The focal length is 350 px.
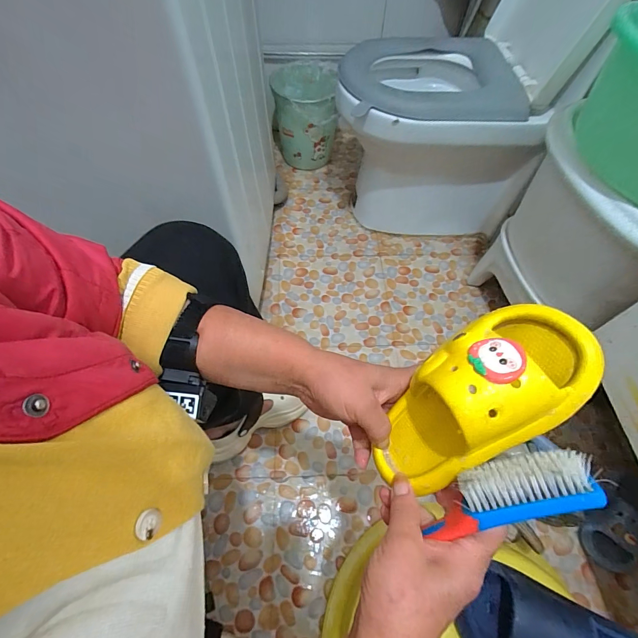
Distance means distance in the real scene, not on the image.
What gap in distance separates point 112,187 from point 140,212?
0.05 m

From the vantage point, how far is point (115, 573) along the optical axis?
0.17 meters

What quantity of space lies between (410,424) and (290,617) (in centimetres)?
53.3

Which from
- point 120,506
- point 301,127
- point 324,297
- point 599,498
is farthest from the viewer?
point 301,127

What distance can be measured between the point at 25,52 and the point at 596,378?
661mm

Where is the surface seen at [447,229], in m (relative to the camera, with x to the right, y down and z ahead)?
(0.402, -0.280, 1.080)

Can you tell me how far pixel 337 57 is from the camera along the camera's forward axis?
1.10 meters

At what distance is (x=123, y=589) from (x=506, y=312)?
0.30 metres

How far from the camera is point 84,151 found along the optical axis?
50.3cm

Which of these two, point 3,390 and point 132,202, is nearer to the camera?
point 3,390

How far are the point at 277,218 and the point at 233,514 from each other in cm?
80.9

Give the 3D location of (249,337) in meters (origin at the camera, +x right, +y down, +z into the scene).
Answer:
(-0.064, 0.017, 0.318)

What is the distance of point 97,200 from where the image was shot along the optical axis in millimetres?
564

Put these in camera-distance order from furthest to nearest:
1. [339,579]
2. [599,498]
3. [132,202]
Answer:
[339,579]
[132,202]
[599,498]

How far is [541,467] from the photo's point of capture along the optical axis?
0.23m

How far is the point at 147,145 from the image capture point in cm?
49.5

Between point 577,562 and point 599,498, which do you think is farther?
point 577,562

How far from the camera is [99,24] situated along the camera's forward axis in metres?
0.37

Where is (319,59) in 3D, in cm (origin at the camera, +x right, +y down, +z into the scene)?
(0.1, -83.1, 110.8)

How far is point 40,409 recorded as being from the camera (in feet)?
0.53

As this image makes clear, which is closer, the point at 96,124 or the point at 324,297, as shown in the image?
the point at 96,124

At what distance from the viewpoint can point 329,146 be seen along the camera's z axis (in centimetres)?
117.1

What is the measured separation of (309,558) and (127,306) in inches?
23.18
